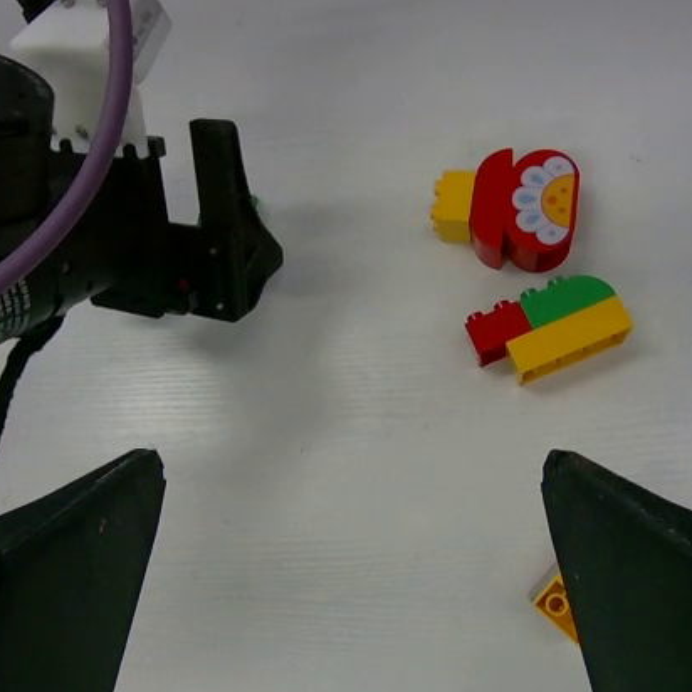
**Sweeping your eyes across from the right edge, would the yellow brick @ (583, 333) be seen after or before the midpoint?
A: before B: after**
A: before

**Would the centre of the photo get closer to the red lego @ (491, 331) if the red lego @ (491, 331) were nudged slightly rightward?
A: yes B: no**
B: no

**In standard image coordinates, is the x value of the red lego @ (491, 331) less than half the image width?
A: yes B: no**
B: no

